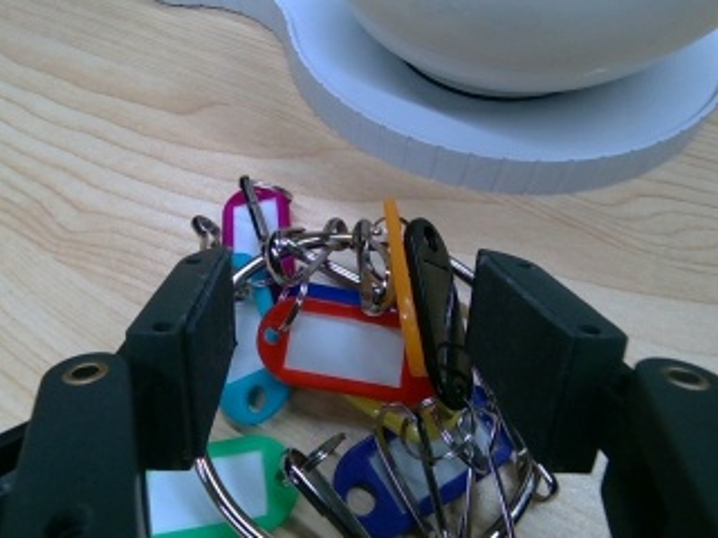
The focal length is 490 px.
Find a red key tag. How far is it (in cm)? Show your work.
Location: (339, 353)
Edge pixels: (340, 391), (354, 307)
Size in pixels = √((354 - 340)² + (391 - 307)²) = 85 px
Physical size ≈ 2.0 cm
Depth = focal length · physical size / size in pixels = 490 · 2.0 / 85 = 11.5 cm
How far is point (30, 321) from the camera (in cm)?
14.2
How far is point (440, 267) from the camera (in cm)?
11.6
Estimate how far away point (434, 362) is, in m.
0.102
